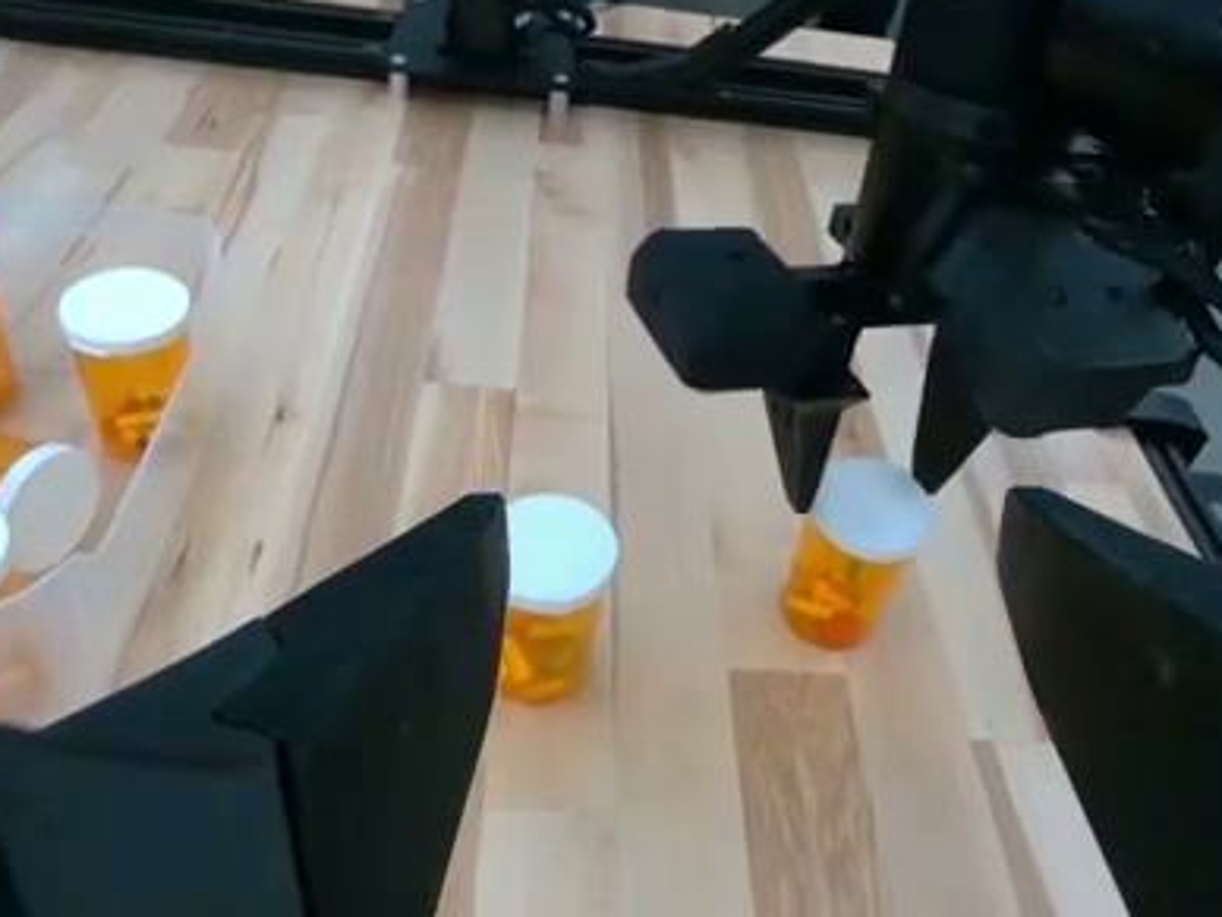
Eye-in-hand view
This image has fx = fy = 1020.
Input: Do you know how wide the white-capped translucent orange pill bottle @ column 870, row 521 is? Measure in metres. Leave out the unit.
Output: 0.040
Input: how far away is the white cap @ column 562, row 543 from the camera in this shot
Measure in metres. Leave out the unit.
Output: 0.336
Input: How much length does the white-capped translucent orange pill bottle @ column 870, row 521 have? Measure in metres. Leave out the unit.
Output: 0.078
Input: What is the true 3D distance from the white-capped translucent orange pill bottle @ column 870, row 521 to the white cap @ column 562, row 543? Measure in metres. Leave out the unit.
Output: 0.112
